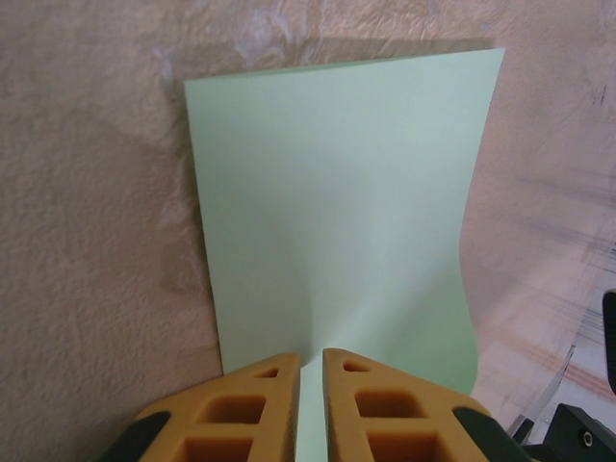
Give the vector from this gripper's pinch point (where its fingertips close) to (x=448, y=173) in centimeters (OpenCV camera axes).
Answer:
(4.3, -5.1, 2.0)

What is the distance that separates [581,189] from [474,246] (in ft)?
0.533

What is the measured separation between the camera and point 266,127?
0.063 m

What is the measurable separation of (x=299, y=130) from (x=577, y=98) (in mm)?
181

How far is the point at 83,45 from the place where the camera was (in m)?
0.044

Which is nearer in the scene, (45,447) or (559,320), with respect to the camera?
(45,447)

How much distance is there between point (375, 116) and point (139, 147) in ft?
0.165

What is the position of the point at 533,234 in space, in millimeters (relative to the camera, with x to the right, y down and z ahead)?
(128, 3, 207)

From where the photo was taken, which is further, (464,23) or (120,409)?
(464,23)

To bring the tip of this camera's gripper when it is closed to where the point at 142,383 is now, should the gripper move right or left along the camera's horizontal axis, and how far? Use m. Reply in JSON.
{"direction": "left", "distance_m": 0.029}

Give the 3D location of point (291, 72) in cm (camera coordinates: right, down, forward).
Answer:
(-0.2, -2.6, 6.3)

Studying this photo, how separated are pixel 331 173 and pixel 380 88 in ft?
0.070

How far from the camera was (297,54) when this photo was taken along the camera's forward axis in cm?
6.4

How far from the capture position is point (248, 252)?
0.232ft

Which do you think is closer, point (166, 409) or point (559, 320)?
point (166, 409)

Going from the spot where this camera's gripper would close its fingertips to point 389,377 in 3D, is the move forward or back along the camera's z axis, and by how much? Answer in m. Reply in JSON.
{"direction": "back", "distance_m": 0.020}

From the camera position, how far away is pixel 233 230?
6.6 centimetres

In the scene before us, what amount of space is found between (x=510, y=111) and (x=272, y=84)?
0.107 metres

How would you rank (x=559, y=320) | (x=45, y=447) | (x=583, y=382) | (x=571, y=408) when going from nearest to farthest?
(x=45, y=447)
(x=571, y=408)
(x=559, y=320)
(x=583, y=382)

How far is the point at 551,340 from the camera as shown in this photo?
0.402 meters

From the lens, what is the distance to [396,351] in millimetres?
132

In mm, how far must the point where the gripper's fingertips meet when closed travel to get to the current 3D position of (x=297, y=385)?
8

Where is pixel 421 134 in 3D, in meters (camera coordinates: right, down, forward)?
(0.030, -0.024, 0.096)

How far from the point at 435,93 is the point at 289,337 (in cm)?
7.0

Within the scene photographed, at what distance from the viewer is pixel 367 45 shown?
0.074 m

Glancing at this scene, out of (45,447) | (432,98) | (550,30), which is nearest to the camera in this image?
(45,447)

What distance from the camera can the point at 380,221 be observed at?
97mm
